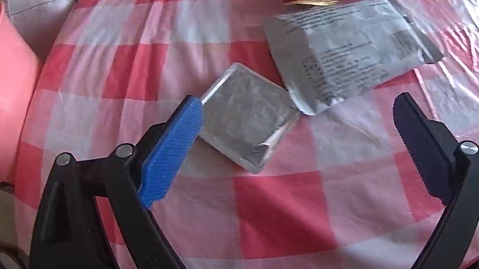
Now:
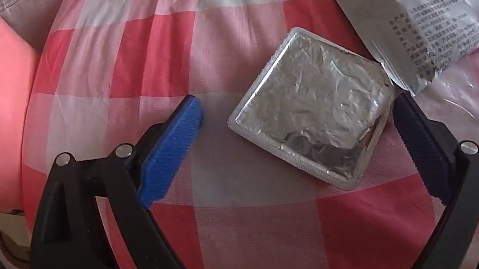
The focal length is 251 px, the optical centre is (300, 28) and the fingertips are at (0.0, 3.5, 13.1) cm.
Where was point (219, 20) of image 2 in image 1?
[183, 51]
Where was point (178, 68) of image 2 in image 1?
[153, 82]
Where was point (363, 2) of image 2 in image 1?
[285, 46]
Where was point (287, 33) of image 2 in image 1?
[229, 65]
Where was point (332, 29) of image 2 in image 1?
[260, 64]
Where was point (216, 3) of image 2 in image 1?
[183, 39]
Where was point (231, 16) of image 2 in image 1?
[192, 49]
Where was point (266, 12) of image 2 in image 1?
[217, 49]
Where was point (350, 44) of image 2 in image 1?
[271, 76]
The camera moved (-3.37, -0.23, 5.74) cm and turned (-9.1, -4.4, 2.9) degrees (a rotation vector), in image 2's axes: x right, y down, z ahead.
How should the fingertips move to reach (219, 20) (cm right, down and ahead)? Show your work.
In image 1: (183, 51)
Lens distortion: too large to triangulate
Estimated depth ≈ 14.5 cm
Right of the camera ≈ -4.9 cm
Down from the camera ≈ -0.5 cm
From the fingertips = (right, down, depth) − fingertips = (-4.9, -0.5, 14.5) − (0.0, 3.5, 13.1) = (-4.9, -4.0, 1.4) cm
Would closing now pinch that exact spot? no
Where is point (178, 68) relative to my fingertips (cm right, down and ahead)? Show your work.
In image 1: (153, 82)
Lens distortion: too large to triangulate
Estimated depth ≈ 12.6 cm
Right of the camera ≈ -6.7 cm
Down from the camera ≈ 2.2 cm
From the fingertips = (right, down, depth) − fingertips = (-6.7, 2.2, 12.6) − (0.0, 3.5, 13.1) = (-6.7, -1.3, -0.5) cm
Would closing now pinch that exact spot? no
